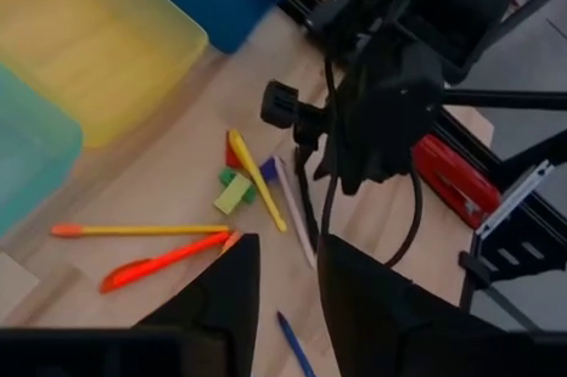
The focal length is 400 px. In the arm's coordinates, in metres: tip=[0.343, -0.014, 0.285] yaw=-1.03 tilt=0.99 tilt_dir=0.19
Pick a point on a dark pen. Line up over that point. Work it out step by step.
Dark pen: pixel (281, 318)
Where the gripper would land: (109, 372)
Gap right in the picture ≈ 0.162 m
Gap up in the picture ≈ 0.060 m
Picture right, in the arm's axes = (cos(yaw), sin(yaw)) = (cos(-1.03), sin(-1.03)) = (0.515, -0.857)
Picture up, in the arm's axes = (-sin(yaw), cos(yaw)) = (0.857, 0.515)
Move = gap right × picture right + gap up × picture up = 0.162 × (0.515, -0.857) + 0.060 × (0.857, 0.515) = (0.135, -0.108) m
Target = tip + move = (0.343, -0.014) + (0.135, -0.108) = (0.478, -0.122) m
Distance to move = √(0.135² + (-0.108)²) = 0.173 m
Already lined up (within 0.02 m)? 0.173 ≥ 0.02, so no
